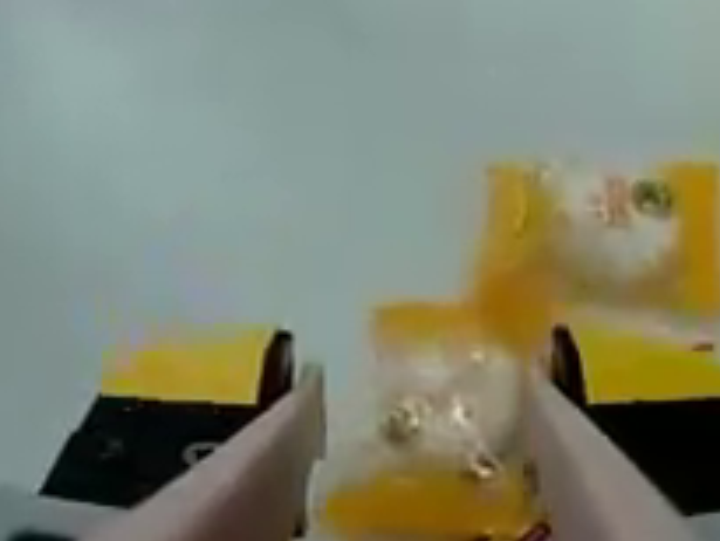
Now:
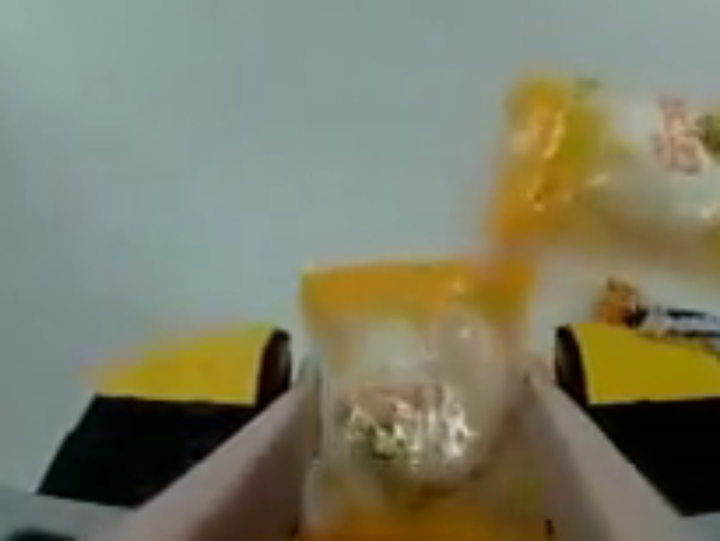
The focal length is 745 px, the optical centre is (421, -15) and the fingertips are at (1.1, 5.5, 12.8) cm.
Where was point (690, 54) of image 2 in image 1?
[650, 113]
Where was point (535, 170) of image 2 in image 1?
[503, 238]
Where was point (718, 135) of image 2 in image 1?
[655, 193]
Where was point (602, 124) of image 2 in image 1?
[552, 198]
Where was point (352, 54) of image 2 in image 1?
[360, 150]
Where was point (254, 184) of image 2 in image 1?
[287, 265]
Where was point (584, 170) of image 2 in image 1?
[540, 237]
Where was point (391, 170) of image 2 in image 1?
[394, 245]
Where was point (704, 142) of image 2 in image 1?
[639, 203]
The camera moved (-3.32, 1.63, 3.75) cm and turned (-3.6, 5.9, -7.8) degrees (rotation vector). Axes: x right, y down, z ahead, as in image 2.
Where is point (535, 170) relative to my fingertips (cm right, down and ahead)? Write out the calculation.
Match in image 1: (503, 238)
Lens distortion: small
With the camera's turn undone = (503, 238) rotated by (3.6, -5.9, 7.8) degrees = (394, 189)
Disparity in x = 394 - 535 = -141 px
Pixels from centre = 394 - 421 = -27 px
Depth = (focal length * move right - pixels from centre * move ahead) / disparity = (745 * (-3.32) - (-27) * 3.75) / (-141) = (-2473.4 - (-101.25)) / (-141) = -2372.15 / (-141) = 16.8 cm
Right of the camera = (x - centre x) * depth / focal length = (535 - 421) * 16.8 / 745 = 2.6 cm
Down from the camera = (y - centre y) * depth / focal length = (170 - (-15)) * 16.8 / 745 = 4.2 cm
Offset = (right, down, depth) - fingertips = (2.6, 4.2, 16.8) - (1.1, 5.5, 12.8) = (1.5, -1.3, 4.0) cm
Between the fingers? no
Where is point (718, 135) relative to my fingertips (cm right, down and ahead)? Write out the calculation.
Match in image 1: (655, 193)
Lens distortion: large, but it mostly cancels out here
With the camera's turn undone = (655, 193) rotated by (3.6, -5.9, 7.8) degrees = (544, 162)
Disparity in x = 544 - 718 = -174 px
Pixels from centre = 544 - 421 = 123 px
Depth = (focal length * move right - pixels from centre * move ahead) / disparity = (745 * (-3.32) - 123 * 3.75) / (-174) = (-2473.4 - 461.25) / (-174) = -2934.65 / (-174) = 16.9 cm
Right of the camera: about 7.2 cm
Down from the camera: about 3.6 cm
Offset = (right, down, depth) - fingertips = (7.2, 3.6, 16.9) - (1.1, 5.5, 12.8) = (6.1, -1.9, 4.1) cm
Between the fingers? no
